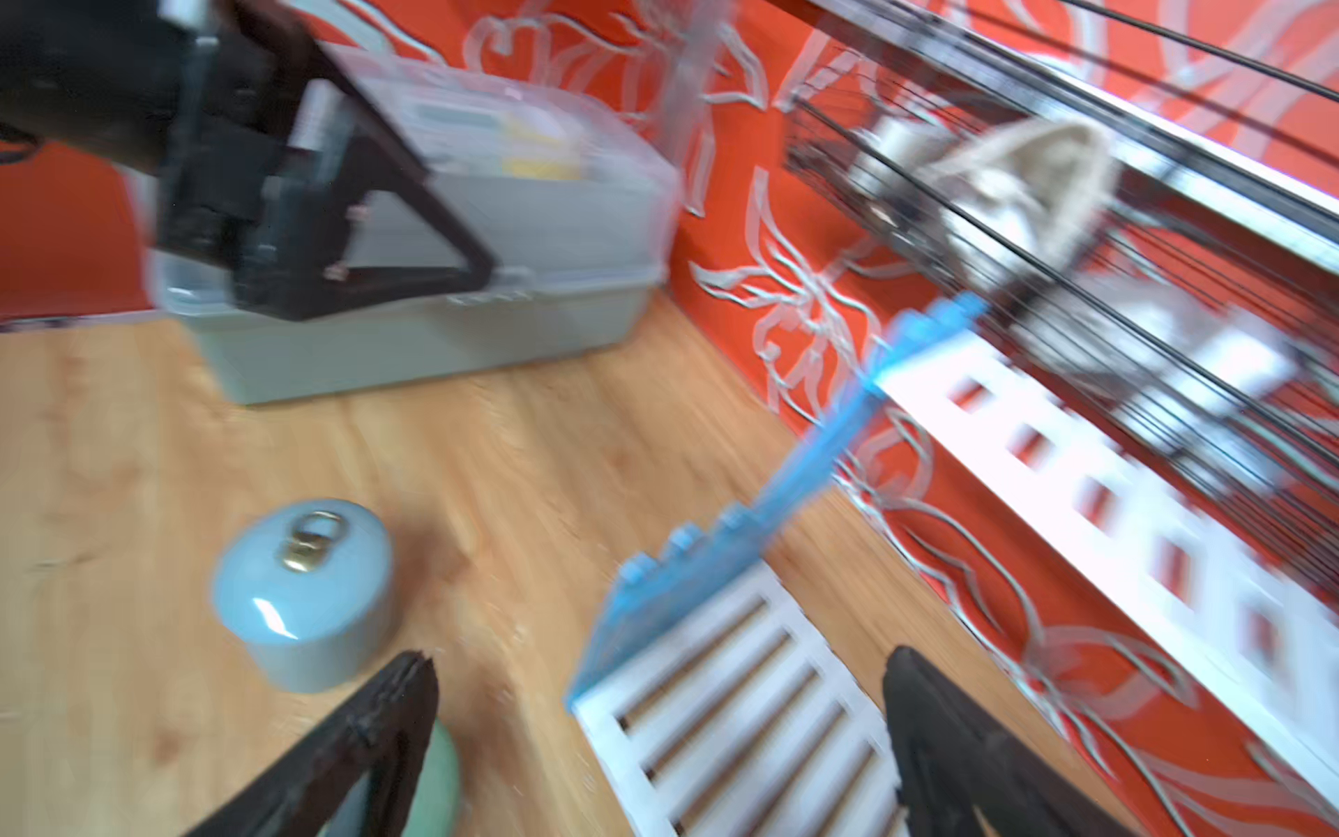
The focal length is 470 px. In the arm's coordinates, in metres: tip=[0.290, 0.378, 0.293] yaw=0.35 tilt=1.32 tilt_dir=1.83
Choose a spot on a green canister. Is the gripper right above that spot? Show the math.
Green canister: at (438, 783)
Going straight down, the gripper lands: below the image
Gap right in the image ≈ -0.042 m
Gap up in the image ≈ 0.015 m
Image right, in the arm's axes = (cos(yaw), sin(yaw)) = (cos(0.35), sin(0.35)) = (0.939, 0.343)
Image up, in the arm's axes = (-sin(yaw), cos(yaw)) = (-0.343, 0.939)
Move = gap right * image right + gap up * image up = -0.042 * (0.939, 0.343) + 0.015 * (-0.343, 0.939) = (-0.045, 0.000) m
Goal = tip + move = (0.290, 0.378) + (-0.045, 0.000) = (0.245, 0.378) m
Distance to move = sqrt((-0.045)^2 + 0.000^2) = 0.045 m
Lined up (within 0.02 m)? 0.045 >= 0.02, so no
